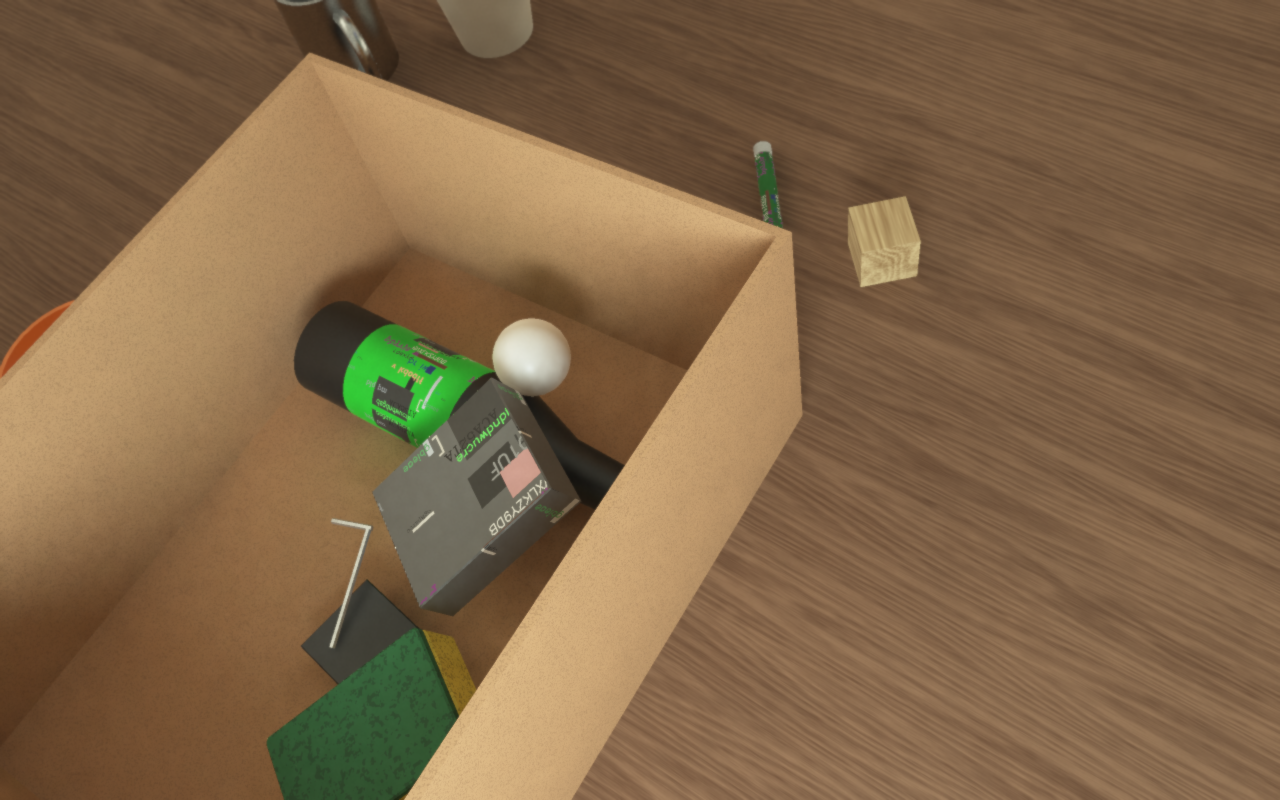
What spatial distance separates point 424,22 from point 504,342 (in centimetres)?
39.6

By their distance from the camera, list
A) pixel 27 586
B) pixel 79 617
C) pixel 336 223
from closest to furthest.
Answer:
pixel 27 586, pixel 79 617, pixel 336 223

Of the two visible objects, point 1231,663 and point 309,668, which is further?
point 309,668

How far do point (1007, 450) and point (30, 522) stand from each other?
0.522 meters

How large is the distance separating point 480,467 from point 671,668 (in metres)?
0.146

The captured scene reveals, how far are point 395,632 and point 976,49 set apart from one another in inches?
21.51

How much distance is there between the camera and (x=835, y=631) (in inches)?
22.98

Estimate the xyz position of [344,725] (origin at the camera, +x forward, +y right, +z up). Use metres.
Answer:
(0.540, -0.143, -0.157)

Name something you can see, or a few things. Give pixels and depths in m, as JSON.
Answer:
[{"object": "ball", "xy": [531, 357], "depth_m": 0.594}, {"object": "hex key", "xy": [355, 572], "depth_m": 0.605}]

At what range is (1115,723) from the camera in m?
0.540

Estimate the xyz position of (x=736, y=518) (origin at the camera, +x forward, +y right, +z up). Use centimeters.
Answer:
(61.7, 5.3, -6.6)

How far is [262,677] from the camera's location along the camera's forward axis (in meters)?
0.617

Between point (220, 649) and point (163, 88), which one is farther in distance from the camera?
point (163, 88)

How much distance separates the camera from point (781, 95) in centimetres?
78.0

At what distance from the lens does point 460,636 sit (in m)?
0.611

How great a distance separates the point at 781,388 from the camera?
0.592 metres

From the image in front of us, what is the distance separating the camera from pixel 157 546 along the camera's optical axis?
66.4 cm

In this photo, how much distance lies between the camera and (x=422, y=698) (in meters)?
0.525
